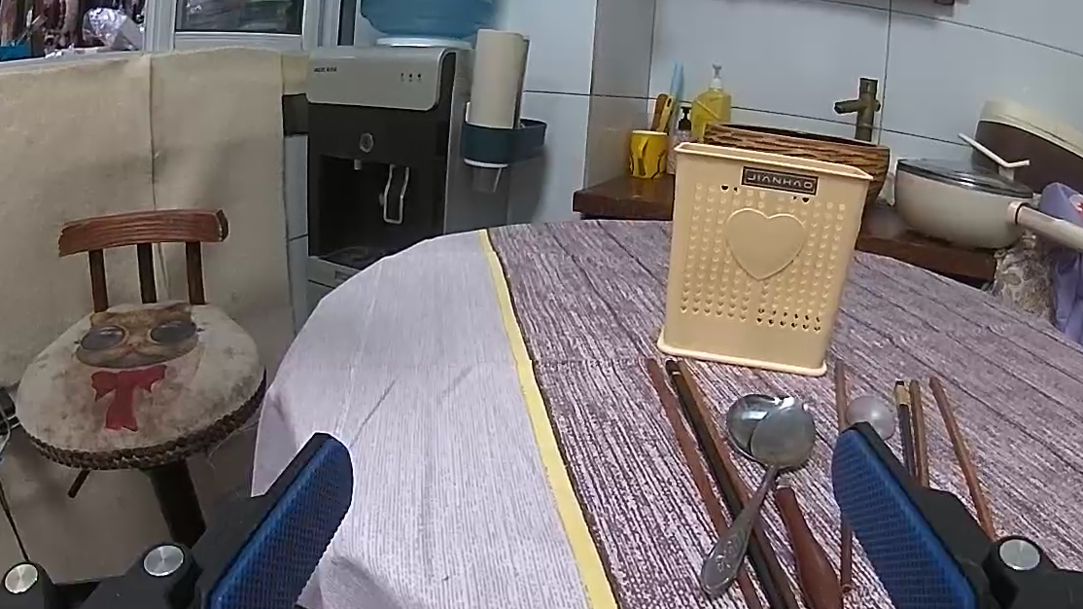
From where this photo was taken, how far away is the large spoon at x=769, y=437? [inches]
I'd estimate 12.2 inches.

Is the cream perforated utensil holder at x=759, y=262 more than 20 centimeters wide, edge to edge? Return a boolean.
False

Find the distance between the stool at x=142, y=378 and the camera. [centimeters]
Depth: 48.5 centimeters.

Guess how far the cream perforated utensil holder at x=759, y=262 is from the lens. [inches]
Estimated at 16.1 inches.

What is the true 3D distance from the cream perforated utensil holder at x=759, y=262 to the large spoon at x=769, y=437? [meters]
Somewhere around 0.140 meters.

